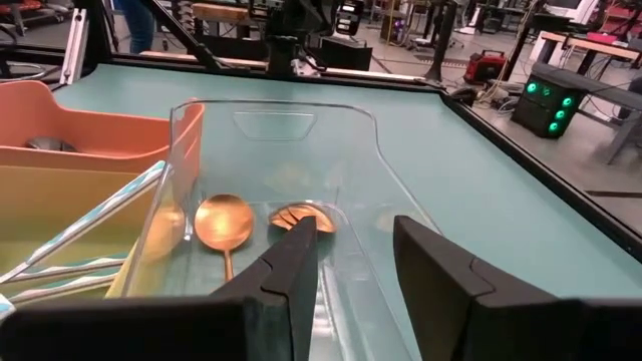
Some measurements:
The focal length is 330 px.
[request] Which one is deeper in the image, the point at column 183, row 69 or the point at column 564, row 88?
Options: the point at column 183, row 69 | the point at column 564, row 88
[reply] the point at column 564, row 88
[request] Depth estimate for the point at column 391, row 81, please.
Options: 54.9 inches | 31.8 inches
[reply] 31.8 inches
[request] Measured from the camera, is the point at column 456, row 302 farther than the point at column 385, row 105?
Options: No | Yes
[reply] No
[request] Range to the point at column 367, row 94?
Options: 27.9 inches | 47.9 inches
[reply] 27.9 inches
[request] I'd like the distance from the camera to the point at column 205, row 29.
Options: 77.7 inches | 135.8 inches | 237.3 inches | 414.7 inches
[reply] 77.7 inches
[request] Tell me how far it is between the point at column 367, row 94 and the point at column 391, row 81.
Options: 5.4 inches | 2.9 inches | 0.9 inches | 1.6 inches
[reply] 5.4 inches
